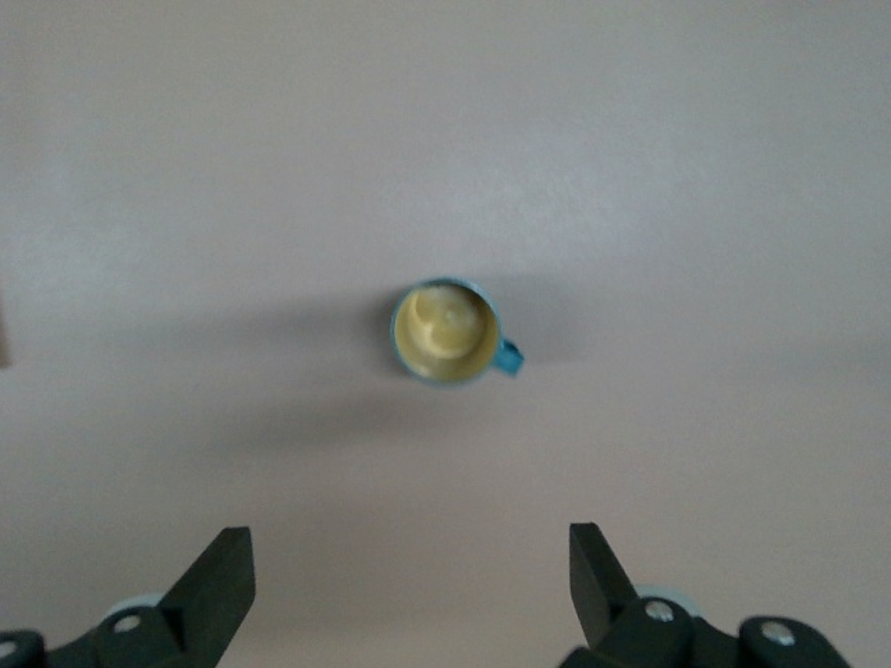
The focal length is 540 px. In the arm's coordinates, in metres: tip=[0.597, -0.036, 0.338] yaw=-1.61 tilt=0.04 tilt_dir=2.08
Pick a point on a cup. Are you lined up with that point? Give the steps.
Cup: at (447, 340)
Going straight down, the gripper lands at: (446, 351)
Gap right in the picture ≈ 0.001 m
Gap up in the picture ≈ 0.010 m
Picture right, in the arm's axes = (cos(yaw), sin(yaw)) = (cos(-1.61), sin(-1.61)) = (-0.039, -0.999)
Picture up, in the arm's axes = (-sin(yaw), cos(yaw)) = (0.999, -0.039)
Move = gap right × picture right + gap up × picture up = 0.001 × (-0.039, -0.999) + 0.010 × (0.999, -0.039) = (0.010, -0.001) m
New position = tip + move = (0.597, -0.036) + (0.010, -0.001) = (0.607, -0.037) m
Length of the move = √(0.010² + (-0.001)²) = 0.010 m
Lined up (within 0.02 m)? 0.010 < 0.02, so yes
